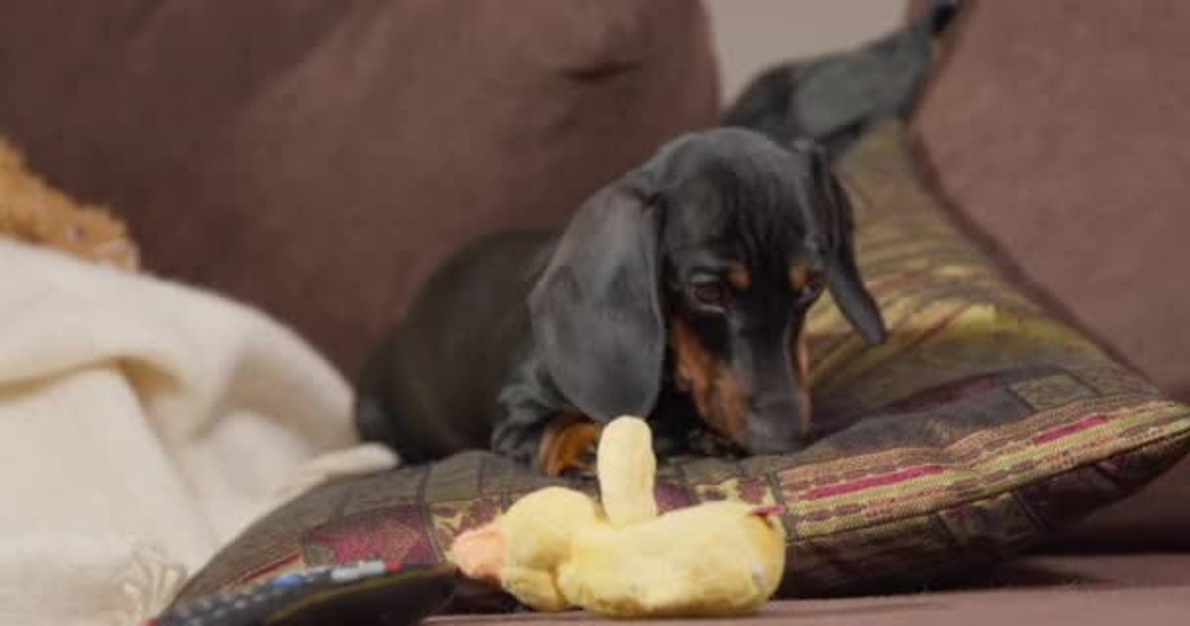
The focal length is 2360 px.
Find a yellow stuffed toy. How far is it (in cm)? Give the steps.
Location: (627, 546)
Opposite edges: (458, 538), (783, 550)
Size in pixels = √((783 − 458)² + (550 − 538)²) = 325 px
Physical size ≈ 16.0 cm
Depth = focal length × physical size / size in pixels = 2360 × 16.0 / 325 = 116.2 cm
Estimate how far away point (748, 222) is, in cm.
140.6
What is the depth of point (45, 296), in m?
1.638
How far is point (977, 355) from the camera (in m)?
1.442
